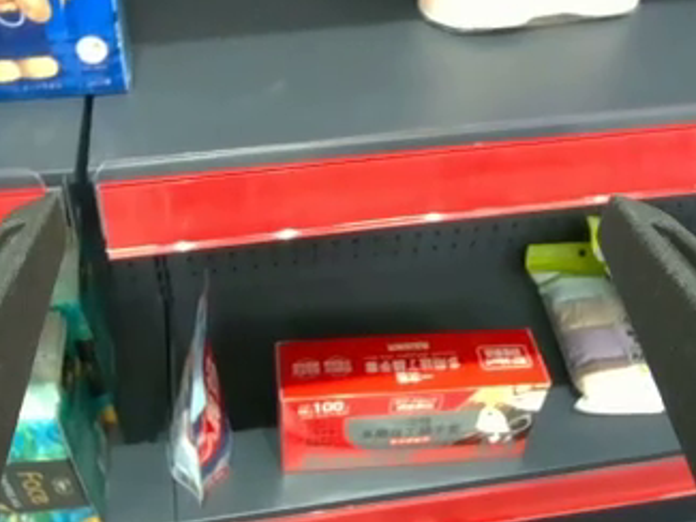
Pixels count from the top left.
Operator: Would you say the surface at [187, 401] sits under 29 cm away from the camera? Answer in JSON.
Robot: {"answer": false}
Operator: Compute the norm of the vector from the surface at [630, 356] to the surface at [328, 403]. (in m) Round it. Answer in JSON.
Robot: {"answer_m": 0.35}
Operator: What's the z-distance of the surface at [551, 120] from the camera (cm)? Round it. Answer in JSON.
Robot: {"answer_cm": 40}
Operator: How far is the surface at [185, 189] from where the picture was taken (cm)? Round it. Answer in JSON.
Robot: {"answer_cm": 36}
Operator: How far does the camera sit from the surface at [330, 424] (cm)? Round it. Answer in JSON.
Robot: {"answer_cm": 65}
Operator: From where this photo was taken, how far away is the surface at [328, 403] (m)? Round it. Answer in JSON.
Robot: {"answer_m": 0.63}
